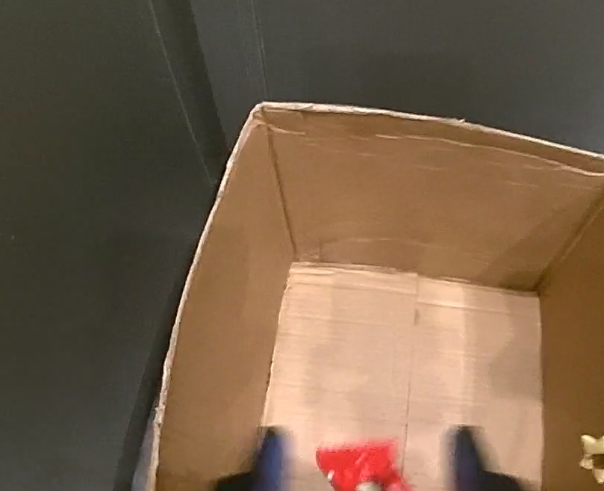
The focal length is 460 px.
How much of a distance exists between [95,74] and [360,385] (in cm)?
33.3

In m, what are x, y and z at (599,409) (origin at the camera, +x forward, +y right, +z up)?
(0.259, 0.210, -0.111)

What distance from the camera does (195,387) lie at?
0.812ft

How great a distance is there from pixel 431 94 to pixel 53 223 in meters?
0.27

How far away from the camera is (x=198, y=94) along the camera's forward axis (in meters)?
0.37

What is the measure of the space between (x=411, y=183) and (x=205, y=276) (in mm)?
176

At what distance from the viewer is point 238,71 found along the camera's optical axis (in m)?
0.36

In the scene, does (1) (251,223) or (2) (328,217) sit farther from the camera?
(2) (328,217)

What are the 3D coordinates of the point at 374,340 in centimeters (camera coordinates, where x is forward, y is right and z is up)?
(42.2, 6.8, -8.9)

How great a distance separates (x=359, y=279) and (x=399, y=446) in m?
0.17

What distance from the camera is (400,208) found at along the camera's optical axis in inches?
14.73

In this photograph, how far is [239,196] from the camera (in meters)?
0.30

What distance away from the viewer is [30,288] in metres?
0.22

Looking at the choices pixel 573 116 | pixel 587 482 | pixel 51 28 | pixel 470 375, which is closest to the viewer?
pixel 51 28

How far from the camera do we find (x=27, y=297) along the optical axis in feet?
0.70

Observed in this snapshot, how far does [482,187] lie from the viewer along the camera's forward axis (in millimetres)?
328

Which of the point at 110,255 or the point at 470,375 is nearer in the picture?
the point at 110,255

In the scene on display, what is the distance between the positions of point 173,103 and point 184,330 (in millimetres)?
195

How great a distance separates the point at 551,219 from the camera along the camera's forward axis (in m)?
0.33

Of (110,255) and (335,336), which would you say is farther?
(335,336)

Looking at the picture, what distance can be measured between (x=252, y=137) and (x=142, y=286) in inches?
5.75

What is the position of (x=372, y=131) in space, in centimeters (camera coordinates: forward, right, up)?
(30.9, 4.7, 7.9)

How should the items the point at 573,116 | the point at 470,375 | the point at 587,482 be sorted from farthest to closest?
the point at 470,375 > the point at 573,116 > the point at 587,482
